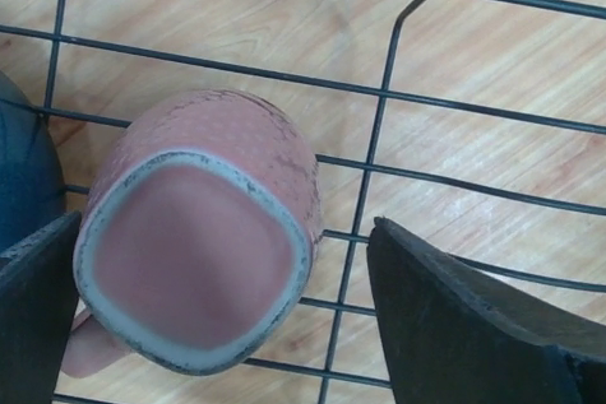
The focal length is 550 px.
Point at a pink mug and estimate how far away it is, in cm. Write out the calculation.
Pixel: (200, 231)
Edges: (82, 226), (316, 250)
Span in pixels = √((316 - 82)² + (250 - 226)²) = 235 px
Real span ≈ 4.7 cm
Depth = focal length · real span / span in pixels = 550 · 4.7 / 235 = 11.0 cm
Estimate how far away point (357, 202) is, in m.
0.209
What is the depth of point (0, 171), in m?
0.164
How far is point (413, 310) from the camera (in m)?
0.112
